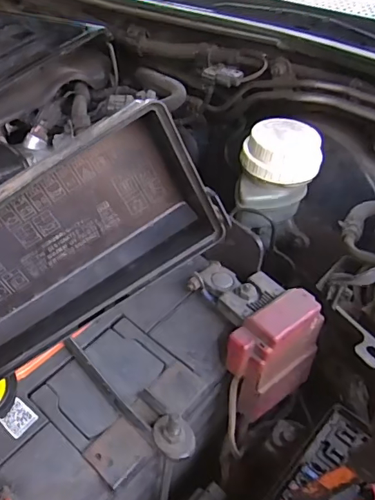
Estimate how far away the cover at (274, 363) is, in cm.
36.7
